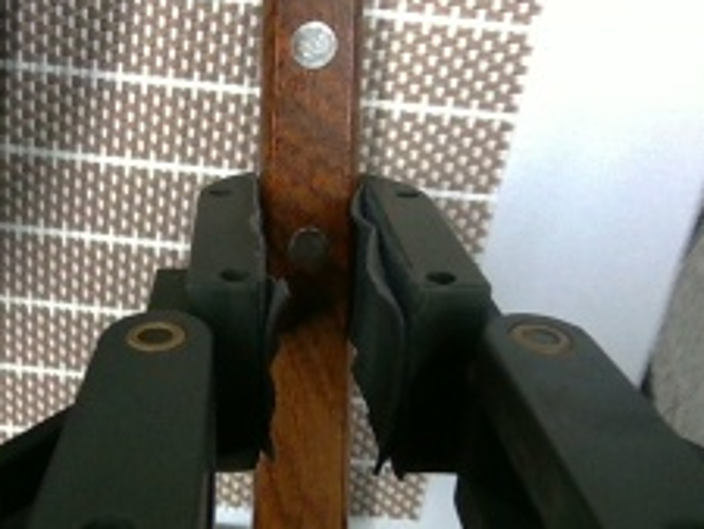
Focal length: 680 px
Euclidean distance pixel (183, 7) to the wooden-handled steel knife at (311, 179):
3.2 centimetres
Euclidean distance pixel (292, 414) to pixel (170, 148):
4.5 centimetres
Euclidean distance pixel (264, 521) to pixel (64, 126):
6.9 centimetres
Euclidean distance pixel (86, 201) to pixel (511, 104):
6.8 centimetres
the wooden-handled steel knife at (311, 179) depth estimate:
9.4 centimetres
